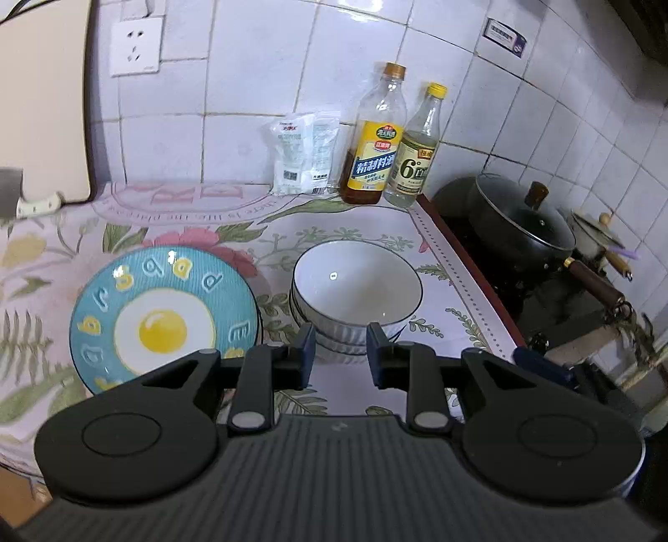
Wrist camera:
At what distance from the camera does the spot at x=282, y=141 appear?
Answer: Roughly 47.6 centimetres.
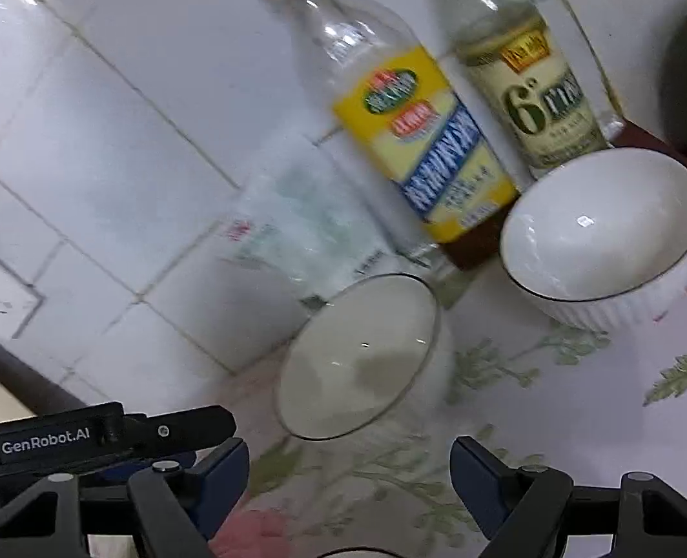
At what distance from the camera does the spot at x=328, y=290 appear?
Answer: Roughly 37.4 centimetres.
